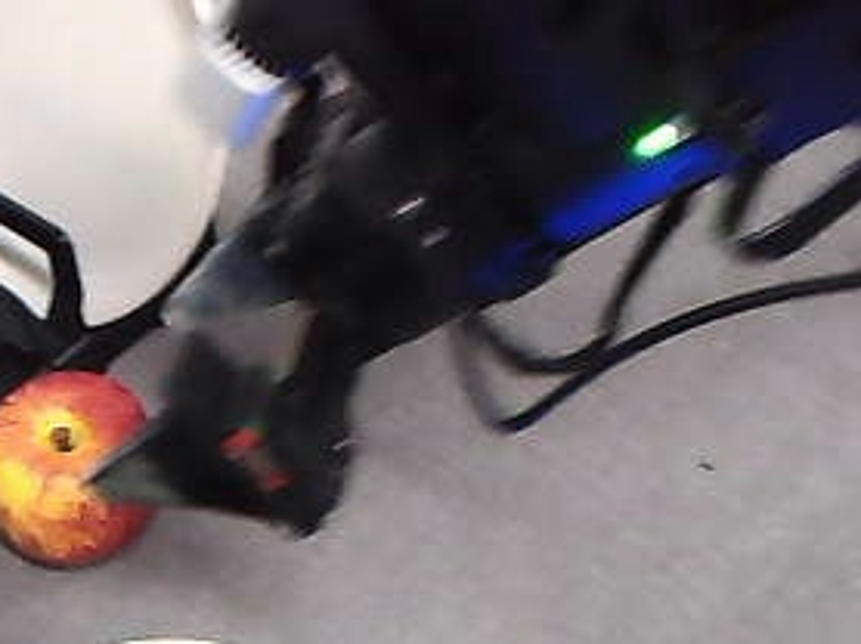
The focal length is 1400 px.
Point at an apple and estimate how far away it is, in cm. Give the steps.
Location: (54, 428)
Endpoints: (56, 372), (68, 564)
Apparent size = √((68 − 56)² + (564 − 372)²) = 192 px
Physical size ≈ 7.6 cm
Depth = focal length × physical size / apparent size = 1400 × 7.6 / 192 = 55.4 cm
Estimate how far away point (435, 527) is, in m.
0.58
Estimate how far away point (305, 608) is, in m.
0.56
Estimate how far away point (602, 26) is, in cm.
31.4
